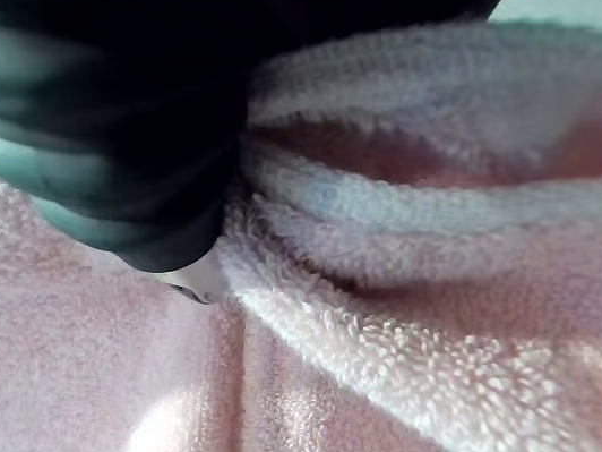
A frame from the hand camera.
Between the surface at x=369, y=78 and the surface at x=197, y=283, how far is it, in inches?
Straight line: 2.4 in.
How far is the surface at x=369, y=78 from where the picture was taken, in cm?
Estimated at 7.9 cm.
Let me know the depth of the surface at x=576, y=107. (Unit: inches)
3.6 in or so.
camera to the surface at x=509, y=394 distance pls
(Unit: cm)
Its depth is about 7.8 cm.
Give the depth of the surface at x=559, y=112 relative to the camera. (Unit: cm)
Roughly 9.2 cm from the viewpoint.
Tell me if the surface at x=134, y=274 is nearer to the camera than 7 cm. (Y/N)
N
